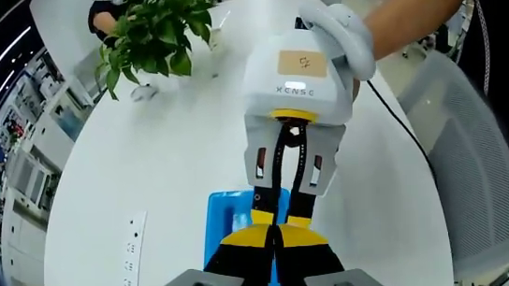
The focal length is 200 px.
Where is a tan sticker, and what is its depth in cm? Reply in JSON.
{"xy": [307, 64], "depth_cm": 9.7}
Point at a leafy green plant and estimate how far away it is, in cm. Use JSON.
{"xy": [152, 45], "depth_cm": 39.3}
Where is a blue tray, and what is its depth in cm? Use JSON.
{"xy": [227, 216], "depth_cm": 30.5}
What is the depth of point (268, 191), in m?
0.167
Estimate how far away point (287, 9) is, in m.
0.910
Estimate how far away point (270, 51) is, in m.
0.101
